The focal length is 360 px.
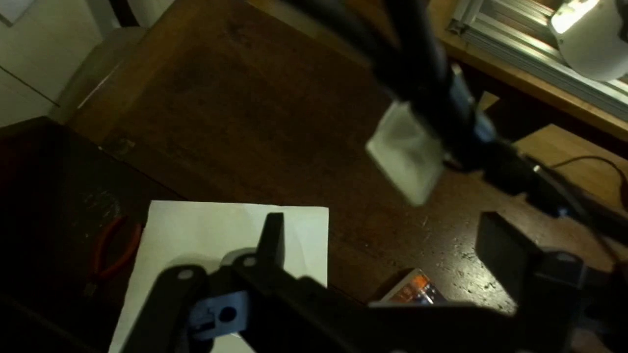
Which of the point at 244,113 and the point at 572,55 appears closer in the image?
the point at 244,113

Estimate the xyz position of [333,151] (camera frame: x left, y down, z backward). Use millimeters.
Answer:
(-27, -41, -546)

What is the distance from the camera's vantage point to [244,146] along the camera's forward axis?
0.54 m

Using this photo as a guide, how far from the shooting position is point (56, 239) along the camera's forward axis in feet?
1.61

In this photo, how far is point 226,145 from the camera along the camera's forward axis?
535 mm

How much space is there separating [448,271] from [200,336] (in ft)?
1.58

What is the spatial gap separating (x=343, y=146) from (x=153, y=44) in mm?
340

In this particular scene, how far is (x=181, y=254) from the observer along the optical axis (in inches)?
19.41

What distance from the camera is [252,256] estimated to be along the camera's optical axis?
11.5 centimetres

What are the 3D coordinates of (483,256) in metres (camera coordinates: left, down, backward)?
(-0.072, 0.034, -0.155)

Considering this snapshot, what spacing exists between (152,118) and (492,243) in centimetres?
51.4

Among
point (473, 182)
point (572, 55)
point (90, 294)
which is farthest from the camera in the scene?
point (572, 55)

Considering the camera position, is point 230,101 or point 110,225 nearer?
point 110,225

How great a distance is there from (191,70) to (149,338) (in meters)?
0.55

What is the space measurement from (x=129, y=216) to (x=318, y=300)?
49.0 centimetres

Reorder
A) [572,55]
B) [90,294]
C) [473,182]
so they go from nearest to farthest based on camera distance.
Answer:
[90,294] → [473,182] → [572,55]

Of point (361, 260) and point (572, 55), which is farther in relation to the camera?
point (572, 55)

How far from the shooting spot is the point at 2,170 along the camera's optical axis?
47.6 centimetres

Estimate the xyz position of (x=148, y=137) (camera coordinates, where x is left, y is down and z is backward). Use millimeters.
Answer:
(245, -61, -529)

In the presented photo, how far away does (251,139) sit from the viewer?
21.27 inches

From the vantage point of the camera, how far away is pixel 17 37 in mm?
843

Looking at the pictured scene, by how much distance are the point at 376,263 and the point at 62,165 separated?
1.527 feet

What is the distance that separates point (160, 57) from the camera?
0.56 m
